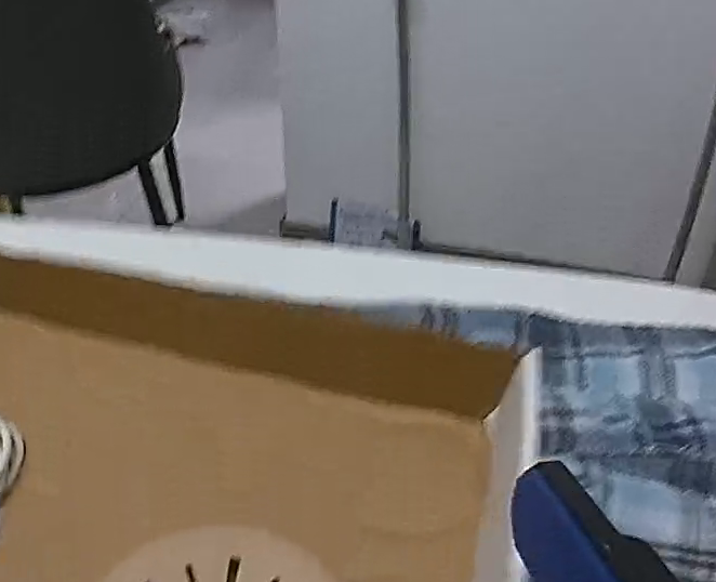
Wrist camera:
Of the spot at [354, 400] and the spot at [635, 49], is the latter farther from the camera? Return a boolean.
True

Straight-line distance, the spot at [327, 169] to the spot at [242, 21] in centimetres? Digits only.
191.2

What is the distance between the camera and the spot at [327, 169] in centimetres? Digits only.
143.5

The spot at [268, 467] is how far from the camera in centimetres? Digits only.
22.2

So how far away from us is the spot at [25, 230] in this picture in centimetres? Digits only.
34.6

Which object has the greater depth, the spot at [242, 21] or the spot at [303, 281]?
spot at [242, 21]

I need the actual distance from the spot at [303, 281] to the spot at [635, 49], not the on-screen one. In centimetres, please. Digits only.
106.0

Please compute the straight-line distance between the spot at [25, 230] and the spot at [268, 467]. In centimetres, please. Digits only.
22.3

